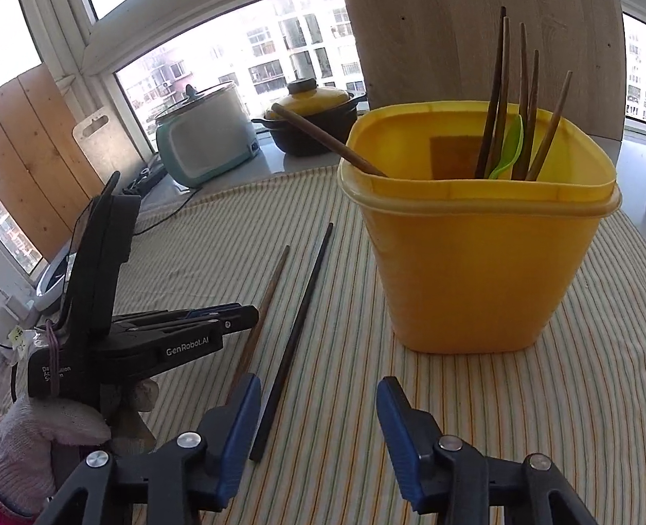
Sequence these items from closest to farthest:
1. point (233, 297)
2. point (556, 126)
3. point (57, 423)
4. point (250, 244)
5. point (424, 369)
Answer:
point (57, 423), point (556, 126), point (424, 369), point (233, 297), point (250, 244)

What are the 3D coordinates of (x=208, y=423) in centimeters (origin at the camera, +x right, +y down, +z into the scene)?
(-3.3, 4.5, 7.8)

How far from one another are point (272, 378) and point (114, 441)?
0.125 meters

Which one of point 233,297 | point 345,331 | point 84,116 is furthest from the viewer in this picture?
point 84,116

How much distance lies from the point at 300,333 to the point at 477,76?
20.40 inches

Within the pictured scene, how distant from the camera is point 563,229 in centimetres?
10.5

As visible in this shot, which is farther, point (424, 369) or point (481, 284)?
point (424, 369)

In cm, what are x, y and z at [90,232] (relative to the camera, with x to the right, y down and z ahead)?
(-11.5, -1.9, 12.7)

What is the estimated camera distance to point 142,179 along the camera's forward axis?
0.670 meters

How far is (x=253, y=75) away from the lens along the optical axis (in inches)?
24.02

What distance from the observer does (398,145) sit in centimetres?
20.1

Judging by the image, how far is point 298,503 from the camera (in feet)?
0.500

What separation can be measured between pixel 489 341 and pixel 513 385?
3.8 centimetres

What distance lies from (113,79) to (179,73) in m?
0.197

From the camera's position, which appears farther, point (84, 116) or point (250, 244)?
point (84, 116)

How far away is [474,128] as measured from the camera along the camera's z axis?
184 millimetres

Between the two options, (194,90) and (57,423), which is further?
(194,90)

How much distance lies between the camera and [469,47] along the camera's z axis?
404 mm

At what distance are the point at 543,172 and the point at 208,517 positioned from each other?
0.329 m

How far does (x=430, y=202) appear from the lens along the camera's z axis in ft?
0.368

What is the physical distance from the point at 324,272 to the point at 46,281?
1.809ft

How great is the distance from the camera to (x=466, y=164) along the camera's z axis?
202mm

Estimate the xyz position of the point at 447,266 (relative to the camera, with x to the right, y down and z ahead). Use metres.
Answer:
(0.057, 0.001, 0.138)
